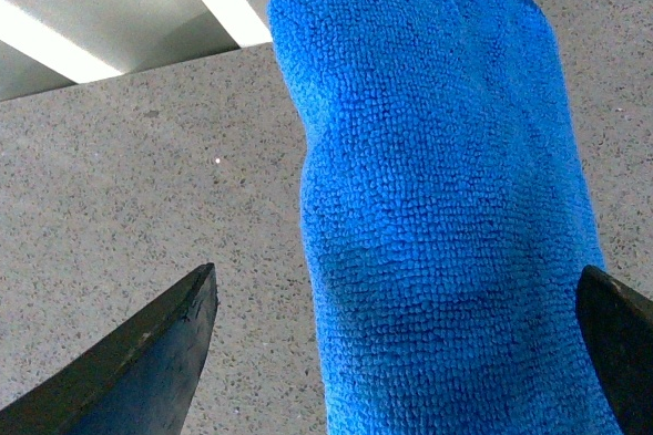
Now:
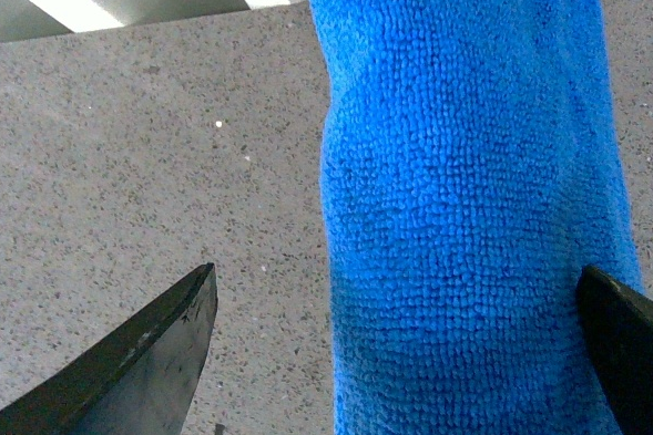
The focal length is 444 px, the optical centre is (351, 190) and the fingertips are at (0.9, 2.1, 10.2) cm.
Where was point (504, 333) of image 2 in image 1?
[462, 352]
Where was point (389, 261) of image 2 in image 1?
[359, 295]
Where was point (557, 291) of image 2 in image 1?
[514, 309]
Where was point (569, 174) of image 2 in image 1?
[526, 197]
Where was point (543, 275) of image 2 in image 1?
[498, 295]
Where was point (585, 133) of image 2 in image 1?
[542, 156]
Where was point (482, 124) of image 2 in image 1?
[432, 168]
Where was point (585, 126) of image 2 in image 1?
[542, 150]
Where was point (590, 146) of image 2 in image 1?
[547, 168]
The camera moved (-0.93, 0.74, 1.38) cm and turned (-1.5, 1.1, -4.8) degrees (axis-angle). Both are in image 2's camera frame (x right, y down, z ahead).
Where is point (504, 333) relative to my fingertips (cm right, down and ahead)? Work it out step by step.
Same point in image 1: (462, 352)
Lens distortion: small
Without the rotation = (462, 352) rotated by (1.5, -1.1, 4.8) degrees = (439, 347)
Disparity in x = 439 - 504 = -65 px
Pixels from centre = 439 - 351 = 88 px
Depth = (focal length × move right - pixels from centre × move ahead) / disparity = (444 × (-0.93) - 88 × 1.38) / (-65) = (-412.92 - 121.44) / (-65) = -534.36 / (-65) = 8.2 cm
Right of the camera = (x - centre x) × depth / focal length = (504 - 351) × 8.2 / 444 = 2.8 cm
Down from the camera = (y - centre y) × depth / focal length = (333 - 190) × 8.2 / 444 = 2.6 cm
Offset = (right, down, depth) - fingertips = (2.8, 2.6, 8.2) - (0.9, 2.1, 10.2) = (1.9, 0.5, -2.0) cm
Would closing now pinch that exact spot? yes
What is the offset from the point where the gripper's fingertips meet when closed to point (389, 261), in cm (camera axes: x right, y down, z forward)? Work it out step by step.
Same point in image 1: (359, 295)
Lens distortion: small
Without the rotation = (359, 295) rotated by (1.5, -1.1, 4.8) degrees = (342, 283)
Disparity in x = 342 - 389 = -47 px
Pixels from centre = 342 - 351 = -9 px
Depth = (focal length × move right - pixels from centre × move ahead) / disparity = (444 × (-0.93) - (-9) × 1.38) / (-47) = (-412.92 - (-12.42)) / (-47) = -400.5 / (-47) = 8.5 cm
Right of the camera = (x - centre x) × depth / focal length = (389 - 351) × 8.5 / 444 = 0.7 cm
Down from the camera = (y - centre y) × depth / focal length = (261 - 190) × 8.5 / 444 = 1.4 cm
Offset = (right, down, depth) - fingertips = (0.7, 1.4, 8.5) - (0.9, 2.1, 10.2) = (-0.2, -0.7, -1.7) cm
Would closing now pinch that exact spot? maybe
